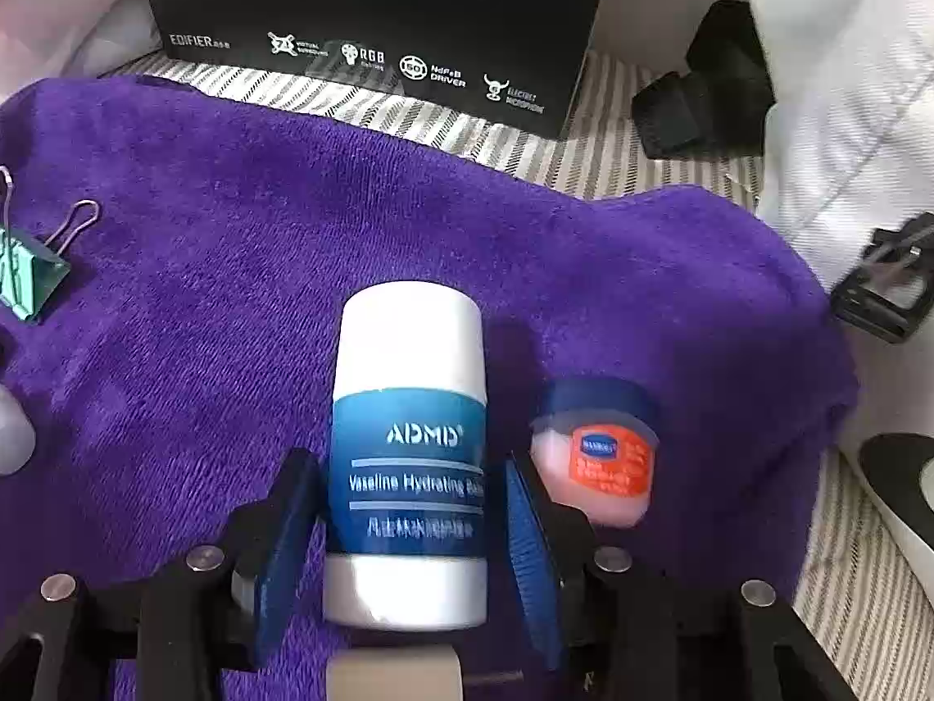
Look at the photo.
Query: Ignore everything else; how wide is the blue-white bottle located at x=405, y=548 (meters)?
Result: 0.033 meters.
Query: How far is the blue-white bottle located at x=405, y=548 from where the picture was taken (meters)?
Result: 0.090 meters.
